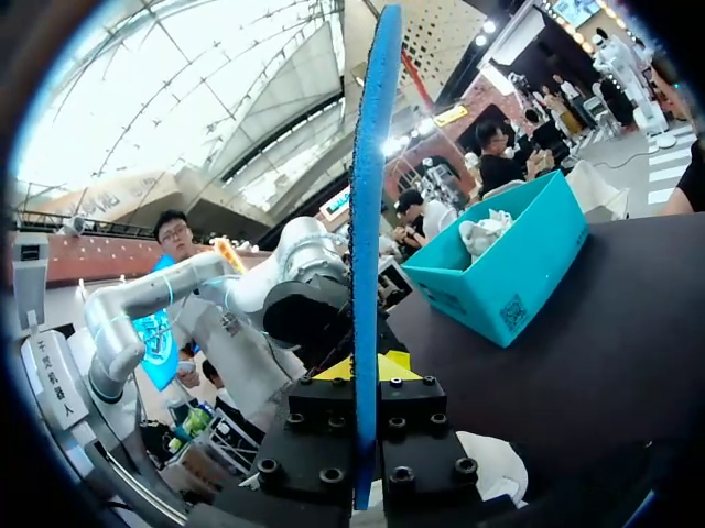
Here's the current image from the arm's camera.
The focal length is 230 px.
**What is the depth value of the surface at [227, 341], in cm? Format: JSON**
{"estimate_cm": 80.3}

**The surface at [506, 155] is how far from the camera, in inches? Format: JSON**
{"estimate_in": 51.8}

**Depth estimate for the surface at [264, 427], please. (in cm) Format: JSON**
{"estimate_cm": 76.0}

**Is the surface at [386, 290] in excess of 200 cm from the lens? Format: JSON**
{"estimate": true}

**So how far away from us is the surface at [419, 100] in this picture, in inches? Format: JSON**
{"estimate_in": 205.3}

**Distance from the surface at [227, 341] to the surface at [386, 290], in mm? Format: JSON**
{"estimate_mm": 2282}

